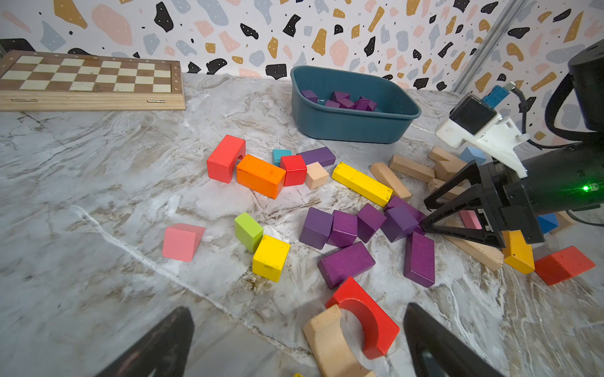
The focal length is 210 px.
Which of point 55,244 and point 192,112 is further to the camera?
point 192,112

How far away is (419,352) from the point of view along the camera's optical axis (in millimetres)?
84

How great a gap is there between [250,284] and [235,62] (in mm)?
503

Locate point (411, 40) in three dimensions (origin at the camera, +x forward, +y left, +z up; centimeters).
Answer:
(61.5, -32.7, 41.9)

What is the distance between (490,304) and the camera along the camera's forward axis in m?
0.244

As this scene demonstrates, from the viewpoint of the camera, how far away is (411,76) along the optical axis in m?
0.703

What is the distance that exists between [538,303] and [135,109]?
0.603m

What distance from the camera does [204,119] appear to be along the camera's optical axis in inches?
13.73

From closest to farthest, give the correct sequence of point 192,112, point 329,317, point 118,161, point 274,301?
point 329,317 < point 274,301 < point 118,161 < point 192,112

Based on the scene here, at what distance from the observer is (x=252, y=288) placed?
0.202 m

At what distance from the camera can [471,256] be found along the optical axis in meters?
0.283

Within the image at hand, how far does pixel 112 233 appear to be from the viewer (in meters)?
0.207

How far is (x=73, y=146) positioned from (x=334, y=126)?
1.174 feet

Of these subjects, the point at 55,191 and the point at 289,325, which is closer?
the point at 289,325

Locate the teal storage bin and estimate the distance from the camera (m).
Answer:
(346, 127), 0.369 m

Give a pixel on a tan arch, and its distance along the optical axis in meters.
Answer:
[329, 342], 0.176 meters

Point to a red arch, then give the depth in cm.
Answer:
(366, 317), 19.2 cm

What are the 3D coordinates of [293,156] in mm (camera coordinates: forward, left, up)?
(290, 7, 49)

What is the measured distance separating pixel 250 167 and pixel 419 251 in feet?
0.736

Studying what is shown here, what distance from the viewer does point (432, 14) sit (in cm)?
58.2
